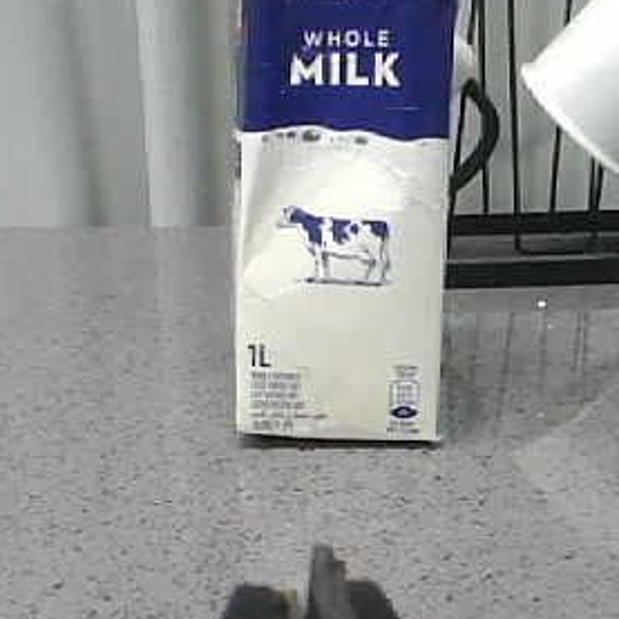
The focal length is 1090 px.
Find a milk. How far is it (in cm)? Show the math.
Position in the image: (343, 188)
Edges: (235, 183), (449, 180)
Apparent span = √((449 − 235)² + (183 − 180)²) = 214 px
Real span ≈ 7.2 cm
Depth = focal length × real span / apparent span = 1090 × 7.2 / 214 = 36.7 cm
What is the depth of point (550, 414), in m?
0.430
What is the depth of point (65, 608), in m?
0.306
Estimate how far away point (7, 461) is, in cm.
40.2
